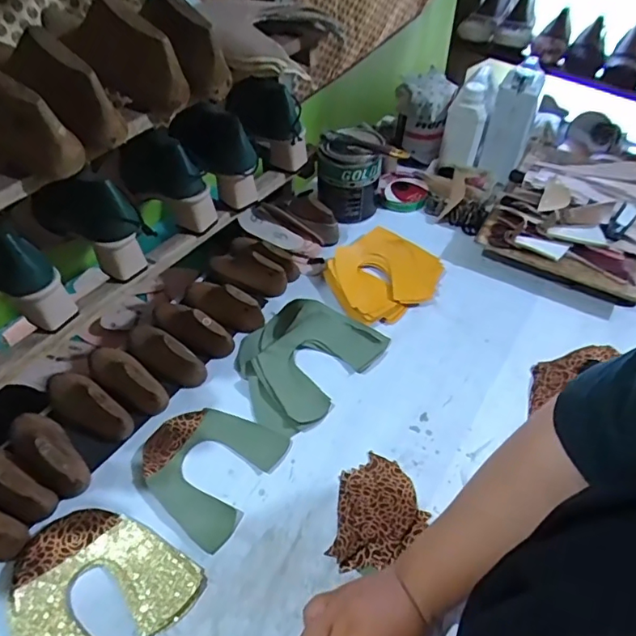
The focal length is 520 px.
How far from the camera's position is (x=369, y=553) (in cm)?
55.3

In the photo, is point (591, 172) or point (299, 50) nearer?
point (299, 50)

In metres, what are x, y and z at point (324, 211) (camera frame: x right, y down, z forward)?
(0.011, -0.176, 0.855)

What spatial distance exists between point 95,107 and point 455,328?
21.65 inches

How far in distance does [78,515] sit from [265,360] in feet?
0.938

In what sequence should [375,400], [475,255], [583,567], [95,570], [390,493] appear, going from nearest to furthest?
[583,567]
[95,570]
[390,493]
[375,400]
[475,255]

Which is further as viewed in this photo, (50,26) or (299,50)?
(299,50)

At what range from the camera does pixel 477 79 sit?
3.051ft

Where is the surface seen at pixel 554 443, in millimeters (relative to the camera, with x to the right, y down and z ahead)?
(184, 97, 402)

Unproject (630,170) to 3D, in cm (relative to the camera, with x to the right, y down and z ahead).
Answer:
(58.6, -27.7, 96.9)

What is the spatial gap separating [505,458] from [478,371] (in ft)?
0.924

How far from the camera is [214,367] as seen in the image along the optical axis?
0.713 meters

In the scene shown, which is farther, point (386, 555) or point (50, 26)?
point (50, 26)

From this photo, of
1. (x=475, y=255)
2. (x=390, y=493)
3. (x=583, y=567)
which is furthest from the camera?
(x=475, y=255)

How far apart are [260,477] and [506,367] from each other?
14.66 inches

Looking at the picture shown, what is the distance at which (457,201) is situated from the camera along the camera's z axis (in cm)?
93.3

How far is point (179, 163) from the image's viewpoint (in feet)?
2.214

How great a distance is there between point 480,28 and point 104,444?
113.2 centimetres

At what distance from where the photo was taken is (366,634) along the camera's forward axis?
0.439 m

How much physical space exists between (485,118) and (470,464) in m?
0.643

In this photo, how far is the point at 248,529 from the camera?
57.8 centimetres

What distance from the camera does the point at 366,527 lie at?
56.8 centimetres

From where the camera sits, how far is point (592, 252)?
799 mm
